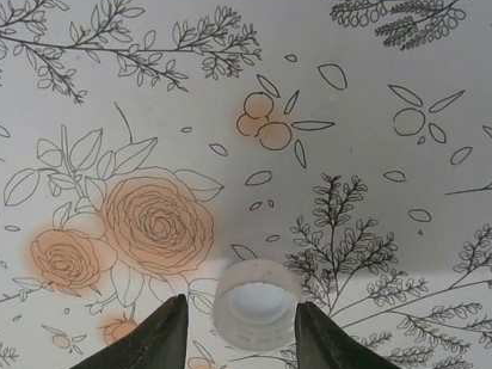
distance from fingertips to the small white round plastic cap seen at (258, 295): 0.8cm
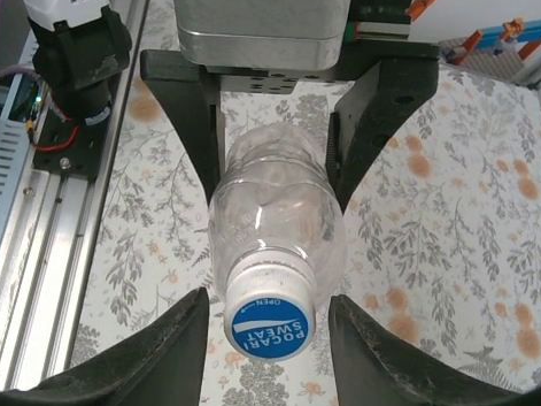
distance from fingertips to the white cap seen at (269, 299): 1.3cm
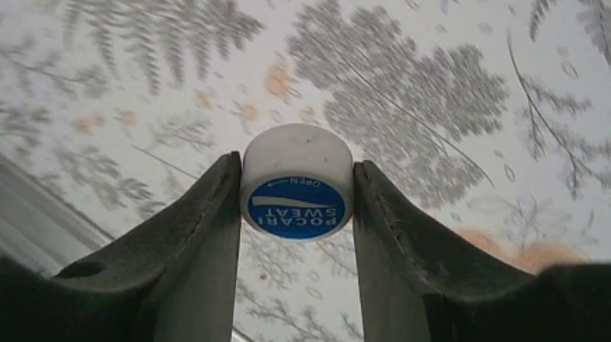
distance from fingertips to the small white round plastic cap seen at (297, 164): 1.8cm
